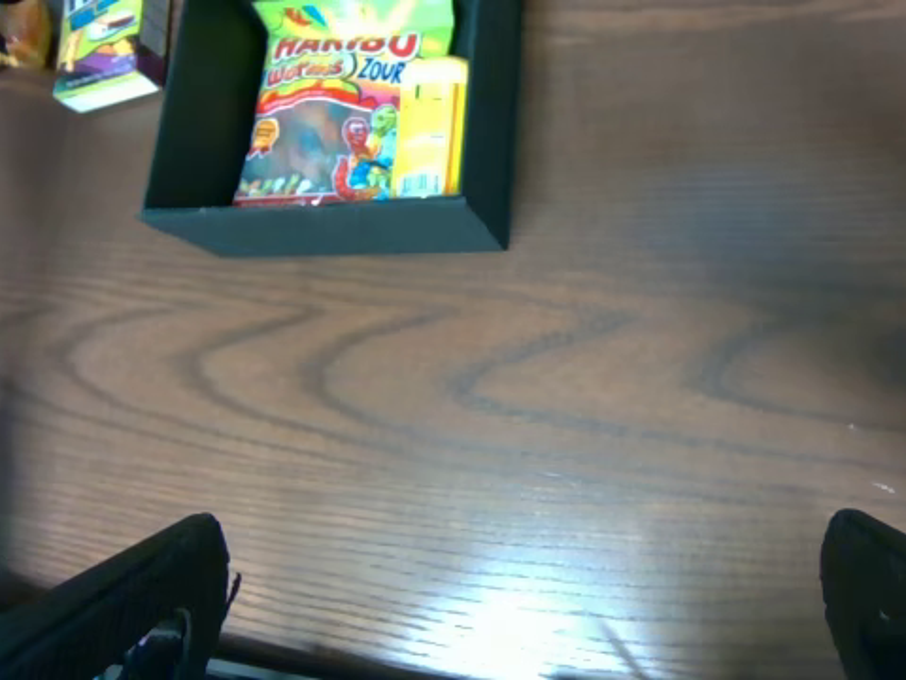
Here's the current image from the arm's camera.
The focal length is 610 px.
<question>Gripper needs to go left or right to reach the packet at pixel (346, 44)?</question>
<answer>In this image, the packet at pixel (346, 44) sits on the gripper's left.</answer>
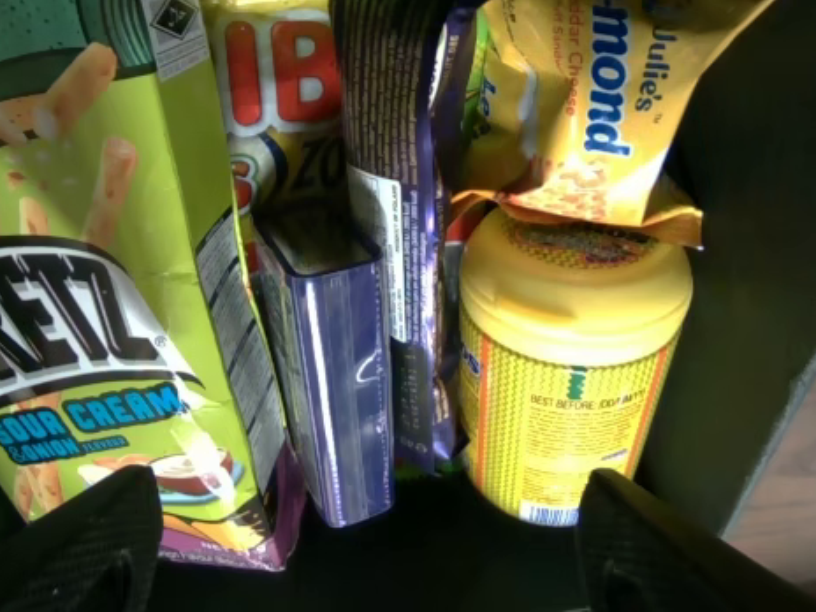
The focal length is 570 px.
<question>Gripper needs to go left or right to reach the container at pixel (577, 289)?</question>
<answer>In this image, the container at pixel (577, 289) sits on the gripper's right.</answer>
